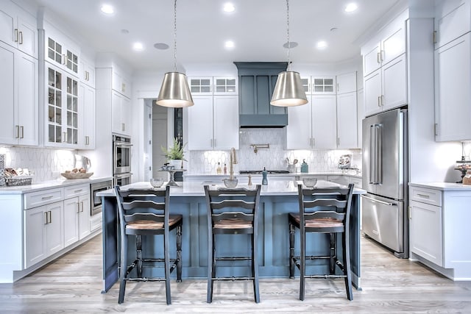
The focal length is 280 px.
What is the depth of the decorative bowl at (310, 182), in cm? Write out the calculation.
Edges: (302, 181), (317, 181)
Real size ~ 13.9 cm
Size in the image = 317 - 302 = 15 px
Depth = focal length * real size / size in the image = 280 * 13.9 / 15 = 259.5 cm
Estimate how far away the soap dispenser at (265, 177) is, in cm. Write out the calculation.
Edges: (264, 167), (264, 185)
Real size ~ 20.2 cm
Size in the image = 185 - 167 = 18 px
Depth = focal length * real size / size in the image = 280 * 20.2 / 18 = 314.2 cm
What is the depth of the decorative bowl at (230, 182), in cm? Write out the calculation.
Edges: (222, 180), (238, 180)
Real size ~ 14.6 cm
Size in the image = 238 - 222 = 16 px
Depth = focal length * real size / size in the image = 280 * 14.6 / 16 = 255.5 cm
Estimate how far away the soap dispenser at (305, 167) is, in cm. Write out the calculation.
Edges: (304, 159), (304, 173)
Real size ~ 27.1 cm
Size in the image = 173 - 159 = 14 px
Depth = focal length * real size / size in the image = 280 * 27.1 / 14 = 542.0 cm
